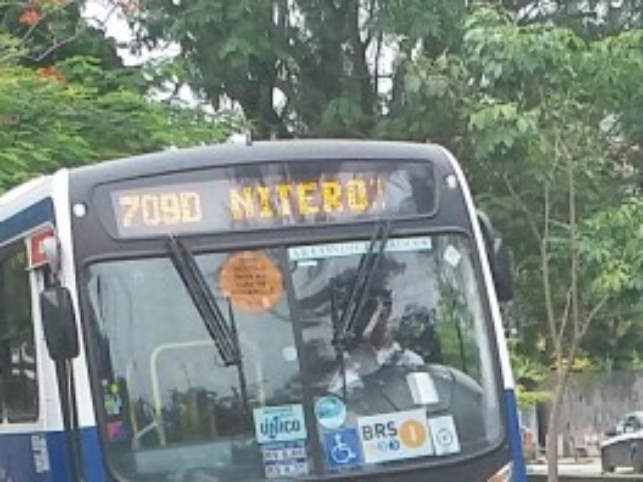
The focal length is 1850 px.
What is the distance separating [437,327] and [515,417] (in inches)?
27.2

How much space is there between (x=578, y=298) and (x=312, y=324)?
11.6 metres

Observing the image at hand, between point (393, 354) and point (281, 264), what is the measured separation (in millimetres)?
803

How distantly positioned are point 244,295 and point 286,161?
85 centimetres

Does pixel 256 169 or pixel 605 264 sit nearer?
pixel 256 169

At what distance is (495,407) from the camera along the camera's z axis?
34.7 ft

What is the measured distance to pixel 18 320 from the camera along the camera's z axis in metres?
11.6

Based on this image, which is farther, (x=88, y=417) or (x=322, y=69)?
(x=322, y=69)

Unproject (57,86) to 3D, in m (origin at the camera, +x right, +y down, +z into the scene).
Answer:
(-3.41, -2.00, 23.65)

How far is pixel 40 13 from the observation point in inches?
1035

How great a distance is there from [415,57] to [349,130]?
4082 millimetres

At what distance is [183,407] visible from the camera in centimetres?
1001

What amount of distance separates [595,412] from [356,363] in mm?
44980

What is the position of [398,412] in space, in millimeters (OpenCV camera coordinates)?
(425, 955, 10314)

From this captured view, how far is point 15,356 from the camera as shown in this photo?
11.8 metres

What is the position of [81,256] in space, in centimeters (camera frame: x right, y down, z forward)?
(-133, 9, 1019)

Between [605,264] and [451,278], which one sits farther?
[605,264]

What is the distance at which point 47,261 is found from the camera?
10552mm

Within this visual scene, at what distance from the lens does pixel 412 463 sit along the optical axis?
1024cm

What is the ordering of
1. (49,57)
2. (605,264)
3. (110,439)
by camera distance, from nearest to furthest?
(110,439)
(605,264)
(49,57)

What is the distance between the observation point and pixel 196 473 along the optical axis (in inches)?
392

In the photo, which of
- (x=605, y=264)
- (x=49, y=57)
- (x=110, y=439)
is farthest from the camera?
(x=49, y=57)

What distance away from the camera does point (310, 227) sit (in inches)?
413
